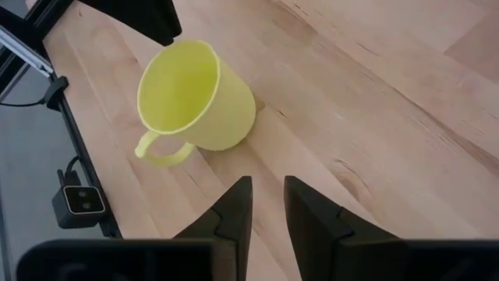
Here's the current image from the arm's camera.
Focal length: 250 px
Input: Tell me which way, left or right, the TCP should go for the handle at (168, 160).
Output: left
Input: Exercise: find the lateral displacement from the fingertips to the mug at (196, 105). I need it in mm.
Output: left 64 mm
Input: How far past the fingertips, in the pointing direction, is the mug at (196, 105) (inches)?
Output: approx. 6.5 in
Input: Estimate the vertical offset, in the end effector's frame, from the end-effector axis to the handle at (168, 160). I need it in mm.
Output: down 54 mm
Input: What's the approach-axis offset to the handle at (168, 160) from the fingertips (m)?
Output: approx. 0.143 m
